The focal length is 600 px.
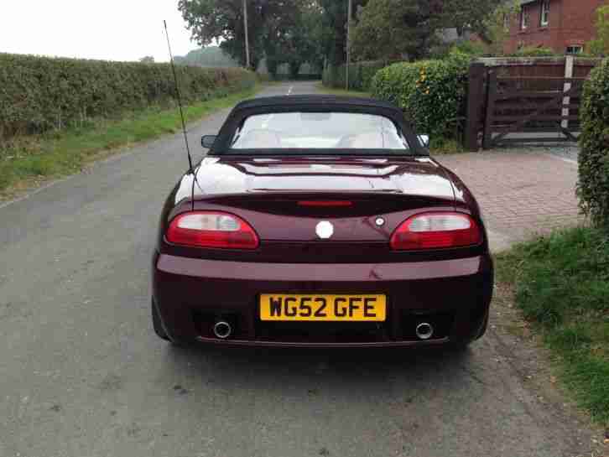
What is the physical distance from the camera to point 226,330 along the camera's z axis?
2865 millimetres

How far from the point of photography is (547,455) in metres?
2.50

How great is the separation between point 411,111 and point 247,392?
10356 millimetres

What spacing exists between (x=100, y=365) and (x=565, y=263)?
3263 mm

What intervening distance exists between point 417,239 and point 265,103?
6.36 ft

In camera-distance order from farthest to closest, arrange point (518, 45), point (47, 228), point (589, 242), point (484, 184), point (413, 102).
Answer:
point (518, 45) → point (413, 102) → point (484, 184) → point (47, 228) → point (589, 242)

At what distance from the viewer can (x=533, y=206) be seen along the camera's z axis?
6.99m

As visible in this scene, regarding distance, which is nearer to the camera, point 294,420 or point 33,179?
point 294,420

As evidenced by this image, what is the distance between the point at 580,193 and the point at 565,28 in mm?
33448

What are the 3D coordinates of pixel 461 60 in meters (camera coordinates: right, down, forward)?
(3.04, -3.24, 11.68)

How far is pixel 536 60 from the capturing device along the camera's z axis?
14195 millimetres

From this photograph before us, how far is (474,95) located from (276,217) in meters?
9.63

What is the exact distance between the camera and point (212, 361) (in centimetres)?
338

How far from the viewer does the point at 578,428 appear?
8.79 ft

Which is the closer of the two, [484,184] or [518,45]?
[484,184]

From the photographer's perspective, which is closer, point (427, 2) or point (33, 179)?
point (33, 179)

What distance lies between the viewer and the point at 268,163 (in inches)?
137

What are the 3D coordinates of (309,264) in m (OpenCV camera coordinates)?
(0.02, 0.17, 2.78)

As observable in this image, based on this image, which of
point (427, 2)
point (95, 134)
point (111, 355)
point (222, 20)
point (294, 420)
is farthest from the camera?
point (222, 20)

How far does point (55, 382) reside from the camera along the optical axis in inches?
124

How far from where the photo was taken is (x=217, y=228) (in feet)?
9.28

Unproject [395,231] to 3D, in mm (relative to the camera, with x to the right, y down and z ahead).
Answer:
(420, 12, 2791)

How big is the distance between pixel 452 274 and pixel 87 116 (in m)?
15.5
